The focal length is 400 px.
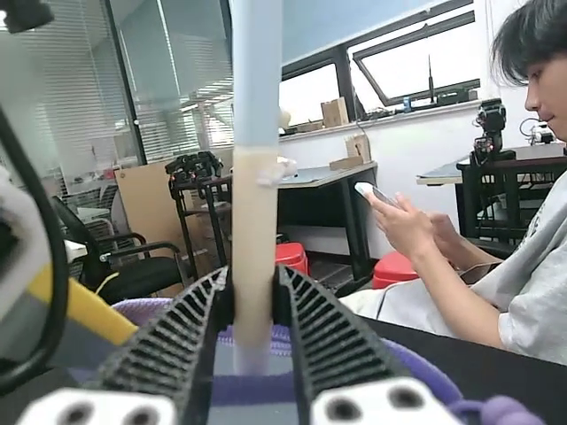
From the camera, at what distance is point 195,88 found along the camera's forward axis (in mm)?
3273

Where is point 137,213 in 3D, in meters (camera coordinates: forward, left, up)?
(2.354, 0.825, -0.033)

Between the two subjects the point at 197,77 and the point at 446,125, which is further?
the point at 197,77

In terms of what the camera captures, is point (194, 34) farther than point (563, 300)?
Yes

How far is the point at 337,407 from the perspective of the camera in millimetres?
75

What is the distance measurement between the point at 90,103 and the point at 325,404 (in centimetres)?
316.2

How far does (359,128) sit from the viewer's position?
253.2cm

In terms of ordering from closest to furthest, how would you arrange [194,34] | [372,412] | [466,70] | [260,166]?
1. [372,412]
2. [260,166]
3. [466,70]
4. [194,34]

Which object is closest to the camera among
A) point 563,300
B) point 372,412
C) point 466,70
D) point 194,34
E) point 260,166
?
point 372,412

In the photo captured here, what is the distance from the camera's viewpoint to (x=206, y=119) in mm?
3295

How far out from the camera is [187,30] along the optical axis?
3.242m

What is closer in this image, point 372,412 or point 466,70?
point 372,412

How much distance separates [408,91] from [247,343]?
2.400 meters

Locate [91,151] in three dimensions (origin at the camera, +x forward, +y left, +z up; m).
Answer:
(2.825, 1.311, 0.395)

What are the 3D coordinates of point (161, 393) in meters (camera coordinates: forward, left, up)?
(0.080, 0.023, -0.037)

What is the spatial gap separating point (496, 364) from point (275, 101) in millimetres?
365

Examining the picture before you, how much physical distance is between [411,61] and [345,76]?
0.454 metres

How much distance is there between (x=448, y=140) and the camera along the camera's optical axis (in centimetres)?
216.1

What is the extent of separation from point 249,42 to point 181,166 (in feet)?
7.288

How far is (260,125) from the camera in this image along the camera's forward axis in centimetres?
11.1

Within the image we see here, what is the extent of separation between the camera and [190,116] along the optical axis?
3.248m

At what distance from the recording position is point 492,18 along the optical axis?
6.346 feet

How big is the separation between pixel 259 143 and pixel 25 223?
6.7 centimetres
